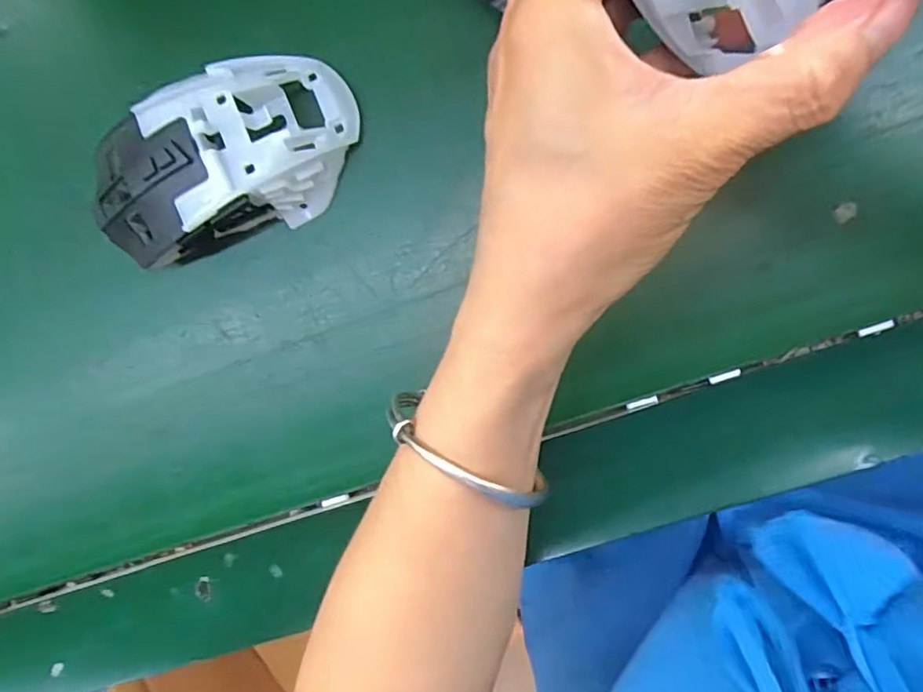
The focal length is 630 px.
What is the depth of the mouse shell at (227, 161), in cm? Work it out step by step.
Opposite edges: (94, 202), (361, 116)
Real span ~ 11.5 cm
Apparent span = sqrt((361 - 94)**2 + (202 - 116)**2) = 281 px
Distance from the camera = focal length * real span / apparent span = 630 * 11.5 / 281 = 25.8 cm
